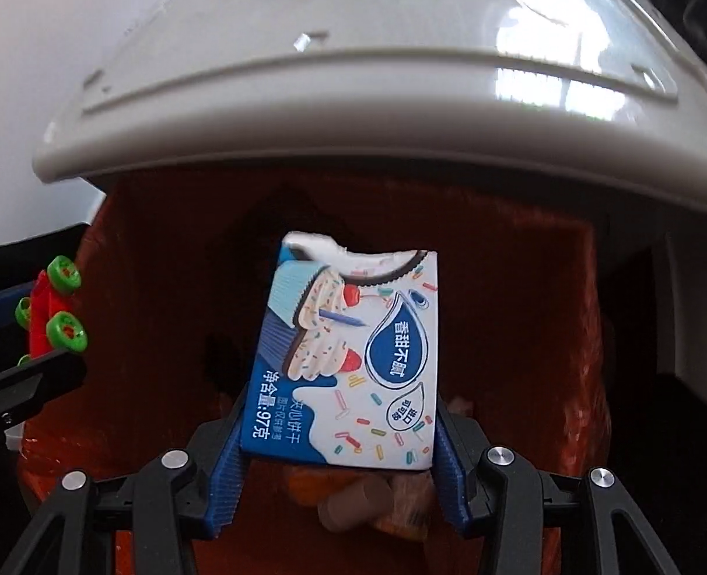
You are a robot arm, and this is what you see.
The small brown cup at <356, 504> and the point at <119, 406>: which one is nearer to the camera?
The point at <119, 406>

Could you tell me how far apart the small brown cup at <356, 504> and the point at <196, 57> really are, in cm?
45.1 centimeters

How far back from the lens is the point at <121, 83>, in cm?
24.7 centimeters

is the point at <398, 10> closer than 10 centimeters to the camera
No

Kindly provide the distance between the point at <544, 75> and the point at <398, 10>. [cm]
12.2 centimeters

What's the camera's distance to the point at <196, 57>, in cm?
22.7 centimeters

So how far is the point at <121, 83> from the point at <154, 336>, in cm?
25.6 centimeters

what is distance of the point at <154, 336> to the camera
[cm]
31.8 centimeters

